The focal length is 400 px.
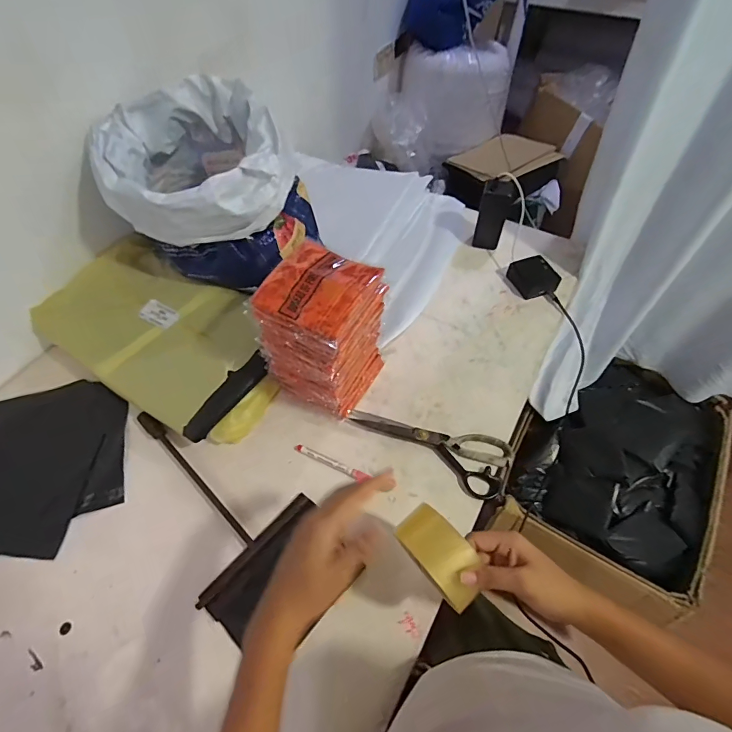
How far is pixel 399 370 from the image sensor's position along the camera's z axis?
69.5 centimetres

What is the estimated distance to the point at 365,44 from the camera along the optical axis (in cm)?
120.5

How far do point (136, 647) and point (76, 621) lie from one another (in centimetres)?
9.1

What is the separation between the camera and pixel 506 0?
159.9 cm

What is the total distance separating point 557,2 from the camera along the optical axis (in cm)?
163.5

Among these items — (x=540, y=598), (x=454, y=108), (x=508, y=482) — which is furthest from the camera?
(x=454, y=108)

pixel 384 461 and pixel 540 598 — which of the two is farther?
pixel 384 461

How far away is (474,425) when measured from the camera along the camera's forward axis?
62.9 cm

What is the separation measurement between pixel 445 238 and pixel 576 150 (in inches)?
33.92

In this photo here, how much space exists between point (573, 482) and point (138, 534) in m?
0.92

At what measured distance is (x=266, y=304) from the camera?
497 millimetres

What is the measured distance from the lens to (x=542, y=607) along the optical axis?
0.36 m

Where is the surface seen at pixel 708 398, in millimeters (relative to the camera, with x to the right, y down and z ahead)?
(942, 88, 1093)

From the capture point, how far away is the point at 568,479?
0.97 m

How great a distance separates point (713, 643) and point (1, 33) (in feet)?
6.90

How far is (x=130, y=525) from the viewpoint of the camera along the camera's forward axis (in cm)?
56.2

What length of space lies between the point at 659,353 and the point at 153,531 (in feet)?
4.04

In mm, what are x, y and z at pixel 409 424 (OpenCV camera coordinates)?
(69, 93, 632)

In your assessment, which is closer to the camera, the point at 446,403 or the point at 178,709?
the point at 178,709

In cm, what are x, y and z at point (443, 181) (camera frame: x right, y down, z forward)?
(28.5, -67.4, 145.0)

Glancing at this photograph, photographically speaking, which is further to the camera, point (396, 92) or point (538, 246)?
point (396, 92)

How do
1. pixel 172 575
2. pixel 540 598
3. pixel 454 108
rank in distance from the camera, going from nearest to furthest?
pixel 540 598
pixel 172 575
pixel 454 108

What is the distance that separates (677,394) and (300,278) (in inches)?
44.78
